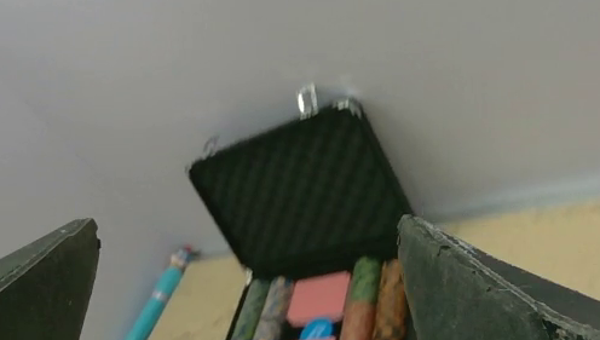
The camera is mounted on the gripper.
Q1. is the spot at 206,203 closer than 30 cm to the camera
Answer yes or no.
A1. No.

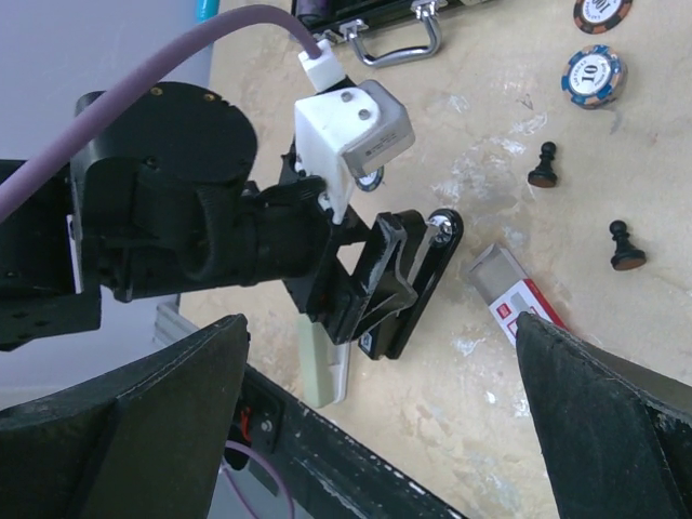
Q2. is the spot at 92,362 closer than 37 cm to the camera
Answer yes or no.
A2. No.

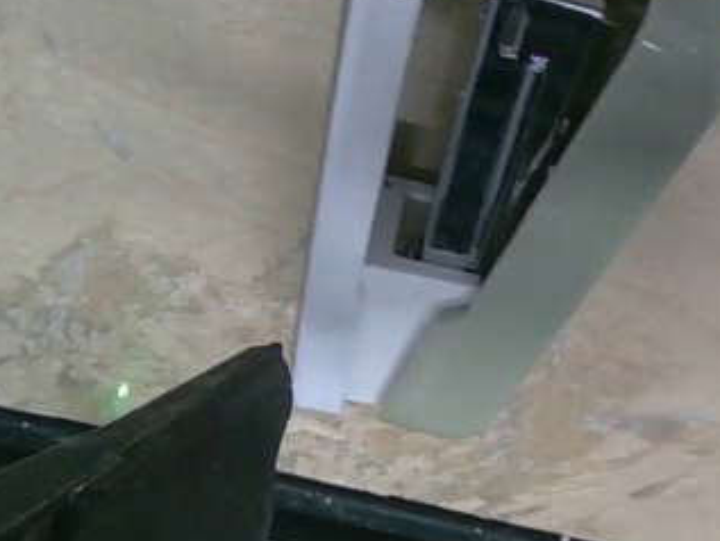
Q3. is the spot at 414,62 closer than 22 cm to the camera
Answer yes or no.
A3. Yes.

